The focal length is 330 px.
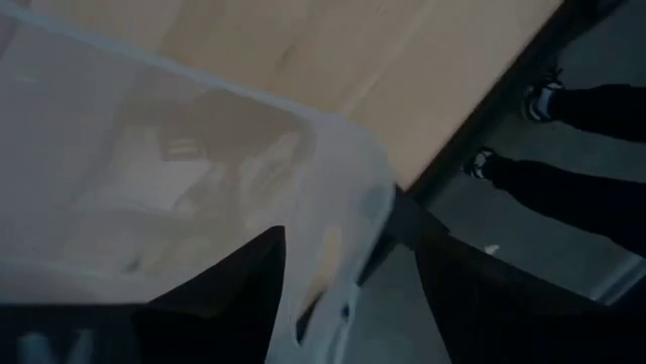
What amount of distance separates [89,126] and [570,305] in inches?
7.42

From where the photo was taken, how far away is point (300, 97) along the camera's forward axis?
0.167m

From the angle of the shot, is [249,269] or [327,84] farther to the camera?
[327,84]

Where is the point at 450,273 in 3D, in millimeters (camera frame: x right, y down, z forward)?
(32, 22, 82)

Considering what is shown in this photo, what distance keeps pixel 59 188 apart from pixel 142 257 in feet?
0.176

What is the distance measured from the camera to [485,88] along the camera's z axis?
18.6 centimetres

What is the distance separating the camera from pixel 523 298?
0.061 metres

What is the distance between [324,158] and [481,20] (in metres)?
0.111

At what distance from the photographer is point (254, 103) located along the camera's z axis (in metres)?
0.164

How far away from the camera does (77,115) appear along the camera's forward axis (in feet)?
0.492

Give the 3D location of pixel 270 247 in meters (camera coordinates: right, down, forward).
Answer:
(-0.014, 0.016, 0.085)

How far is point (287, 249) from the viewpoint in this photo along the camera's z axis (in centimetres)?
19.9

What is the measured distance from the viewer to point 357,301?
0.223 m

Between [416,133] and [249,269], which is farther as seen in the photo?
[416,133]

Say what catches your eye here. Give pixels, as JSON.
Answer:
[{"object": "clear basket", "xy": [172, 162]}]

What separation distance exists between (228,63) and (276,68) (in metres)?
0.022

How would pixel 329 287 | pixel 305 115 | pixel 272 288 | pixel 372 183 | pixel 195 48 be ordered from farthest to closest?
pixel 329 287
pixel 372 183
pixel 305 115
pixel 195 48
pixel 272 288

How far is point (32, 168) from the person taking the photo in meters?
0.154
